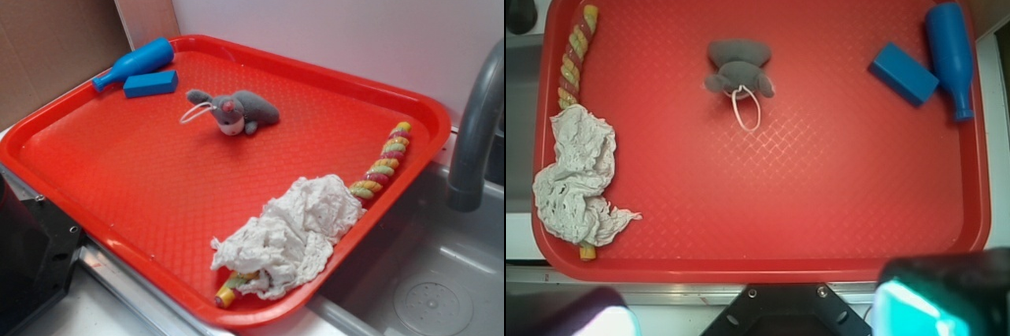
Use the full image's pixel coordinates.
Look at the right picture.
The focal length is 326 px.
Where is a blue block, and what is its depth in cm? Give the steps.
Pixel: (904, 73)
Edge pixels: (877, 54), (930, 94)
Size in the image = √((930 - 877)² + (94 - 54)²) = 66 px
Physical size ≈ 6.5 cm
Depth = focal length × physical size / size in the image = 326 × 6.5 / 66 = 32.1 cm
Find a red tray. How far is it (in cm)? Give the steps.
Pixel: (757, 216)
Edge pixels: (537, 120), (982, 120)
Size in the image = 982 - 537 = 445 px
Physical size ≈ 42.6 cm
Depth = focal length × physical size / size in the image = 326 × 42.6 / 445 = 31.2 cm
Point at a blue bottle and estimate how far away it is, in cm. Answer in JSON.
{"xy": [952, 56], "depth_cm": 29.5}
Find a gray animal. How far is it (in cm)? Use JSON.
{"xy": [739, 64], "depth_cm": 29.2}
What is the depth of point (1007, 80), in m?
0.323
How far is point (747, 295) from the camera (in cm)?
28.8
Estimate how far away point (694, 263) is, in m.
0.299
